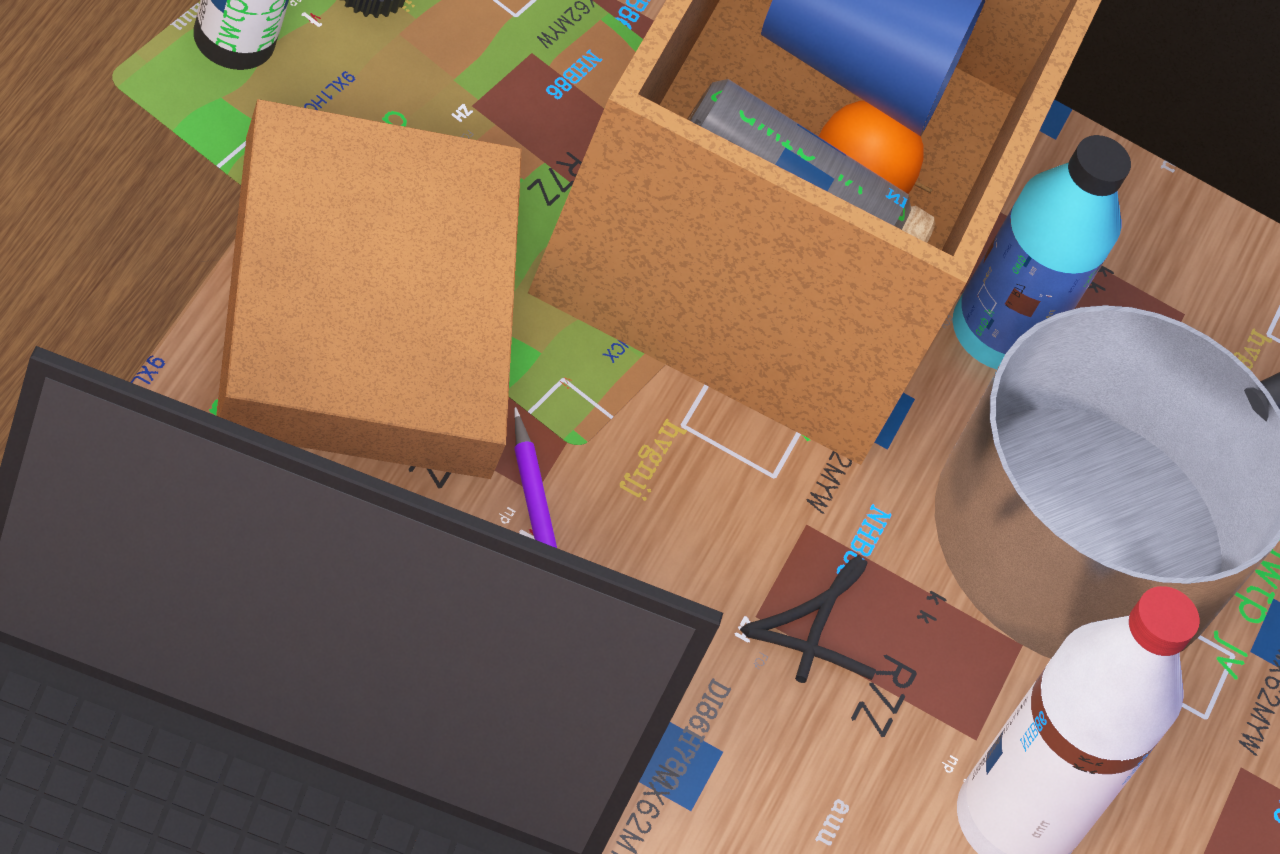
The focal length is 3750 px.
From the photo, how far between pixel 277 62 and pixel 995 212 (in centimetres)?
41.6

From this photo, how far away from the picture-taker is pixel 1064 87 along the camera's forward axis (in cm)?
256.1

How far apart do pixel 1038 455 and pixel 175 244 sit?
4.105 ft

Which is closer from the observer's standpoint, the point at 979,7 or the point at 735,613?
the point at 735,613

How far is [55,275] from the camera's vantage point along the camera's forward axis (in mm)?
3066

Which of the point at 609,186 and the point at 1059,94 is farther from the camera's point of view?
the point at 1059,94

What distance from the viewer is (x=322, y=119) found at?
1987 millimetres

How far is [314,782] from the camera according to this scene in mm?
1795

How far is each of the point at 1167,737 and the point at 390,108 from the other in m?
0.54

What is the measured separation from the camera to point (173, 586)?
1733mm

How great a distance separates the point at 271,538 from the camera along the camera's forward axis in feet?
5.56

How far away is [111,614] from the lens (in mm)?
1758

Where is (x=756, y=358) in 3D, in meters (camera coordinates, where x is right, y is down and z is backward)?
(0.061, -0.036, -1.969)

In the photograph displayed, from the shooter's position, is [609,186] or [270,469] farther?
[609,186]

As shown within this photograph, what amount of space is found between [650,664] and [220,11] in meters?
0.50

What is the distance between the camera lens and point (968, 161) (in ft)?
7.00

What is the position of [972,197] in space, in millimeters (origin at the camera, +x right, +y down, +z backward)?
(180, -124, -2036)
